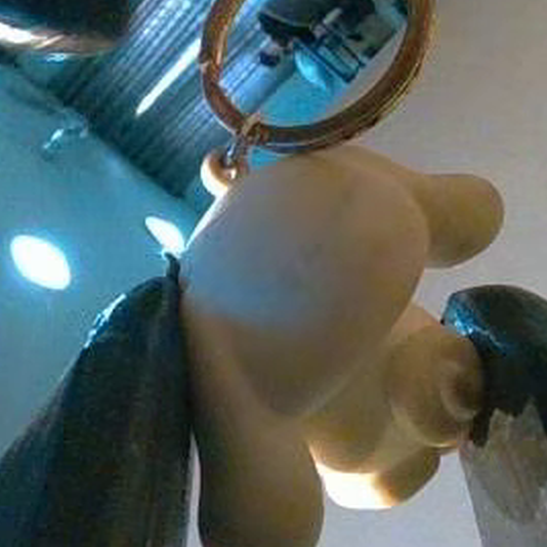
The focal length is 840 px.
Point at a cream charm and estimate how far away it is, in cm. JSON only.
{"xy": [312, 337], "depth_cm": 8.5}
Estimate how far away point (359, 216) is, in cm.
9.0
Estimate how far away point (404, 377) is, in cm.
8.6
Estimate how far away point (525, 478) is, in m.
0.078
